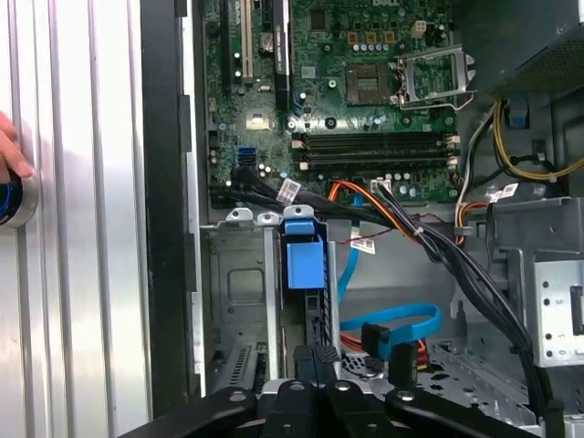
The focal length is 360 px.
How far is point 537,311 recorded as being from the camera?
0.207m

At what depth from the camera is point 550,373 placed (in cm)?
23.9

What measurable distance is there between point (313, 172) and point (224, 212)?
95 millimetres

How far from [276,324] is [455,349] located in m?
0.238

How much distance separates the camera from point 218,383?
26.1cm

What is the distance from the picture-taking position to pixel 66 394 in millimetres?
357

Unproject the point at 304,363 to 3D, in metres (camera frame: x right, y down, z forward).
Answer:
(0.006, 0.057, 0.145)

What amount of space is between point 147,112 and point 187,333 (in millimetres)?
119

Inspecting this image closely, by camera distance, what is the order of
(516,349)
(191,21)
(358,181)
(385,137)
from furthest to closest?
(385,137) → (358,181) → (516,349) → (191,21)

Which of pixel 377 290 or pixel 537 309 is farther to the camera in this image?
pixel 377 290

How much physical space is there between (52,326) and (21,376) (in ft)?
0.187

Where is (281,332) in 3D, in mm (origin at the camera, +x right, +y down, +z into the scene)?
(-5, 64, 213)

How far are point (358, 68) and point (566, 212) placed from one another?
0.222m

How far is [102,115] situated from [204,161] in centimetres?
13.1

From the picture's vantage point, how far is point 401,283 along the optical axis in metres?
0.369

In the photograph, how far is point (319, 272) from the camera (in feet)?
0.687

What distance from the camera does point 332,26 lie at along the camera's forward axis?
0.355 meters

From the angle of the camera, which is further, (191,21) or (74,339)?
(74,339)

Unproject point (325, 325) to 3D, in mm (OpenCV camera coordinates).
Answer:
(21, 61, 216)

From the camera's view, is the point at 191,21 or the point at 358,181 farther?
the point at 358,181

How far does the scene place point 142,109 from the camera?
0.629 ft

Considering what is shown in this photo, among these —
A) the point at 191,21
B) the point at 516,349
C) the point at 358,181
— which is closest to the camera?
the point at 191,21

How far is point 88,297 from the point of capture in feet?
1.182
